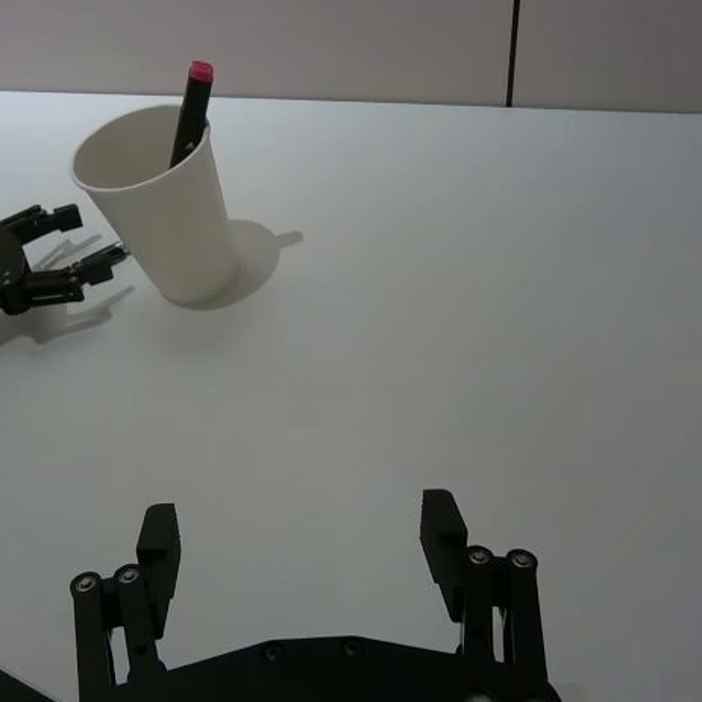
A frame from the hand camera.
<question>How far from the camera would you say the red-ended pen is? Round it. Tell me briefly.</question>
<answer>The depth of the red-ended pen is 36 centimeters.</answer>
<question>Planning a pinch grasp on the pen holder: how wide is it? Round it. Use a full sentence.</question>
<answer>A gripper closing on the pen holder needs an opening of about 7 centimeters.</answer>
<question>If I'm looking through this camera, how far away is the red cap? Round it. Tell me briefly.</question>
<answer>The red cap is at a depth of 34 centimeters.</answer>
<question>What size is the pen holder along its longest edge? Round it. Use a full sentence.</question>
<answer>Measured end to end, the pen holder is approximately 13 centimeters.</answer>
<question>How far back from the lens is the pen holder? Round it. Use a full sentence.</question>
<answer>The distance between the camera and the pen holder comes out to 35 centimeters.</answer>
